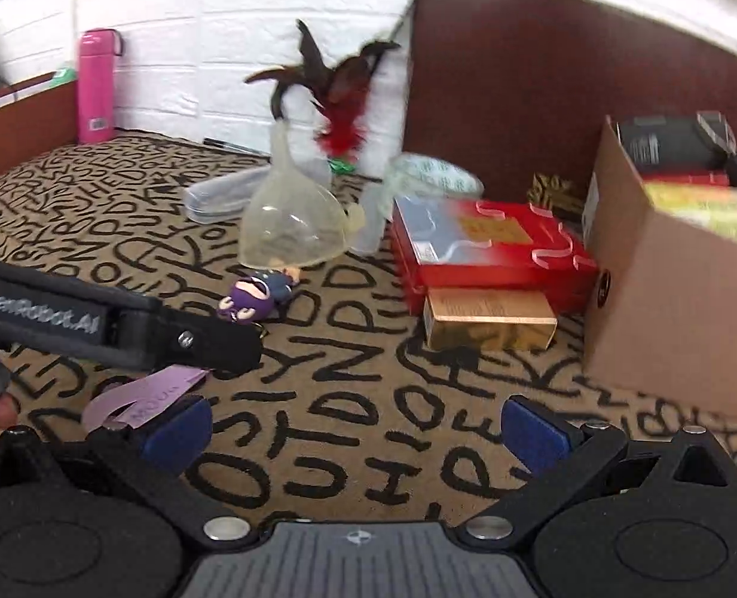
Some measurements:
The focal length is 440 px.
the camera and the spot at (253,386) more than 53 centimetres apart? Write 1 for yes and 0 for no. 0
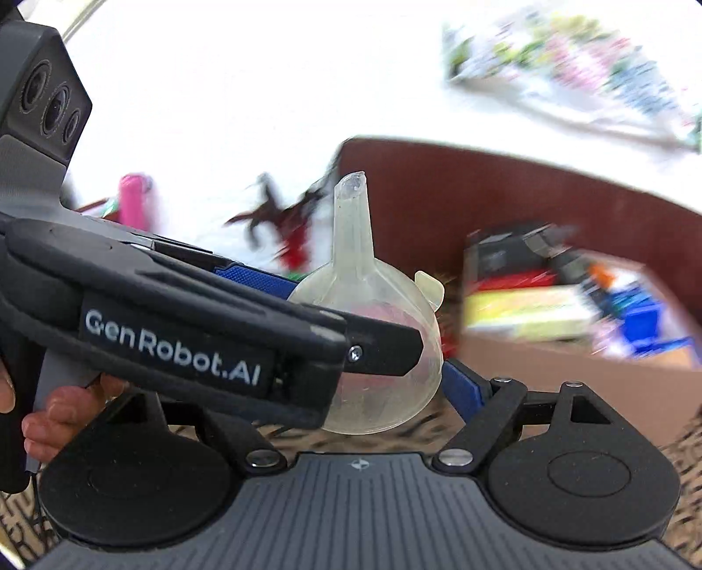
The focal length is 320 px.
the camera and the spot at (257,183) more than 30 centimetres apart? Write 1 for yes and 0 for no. 1
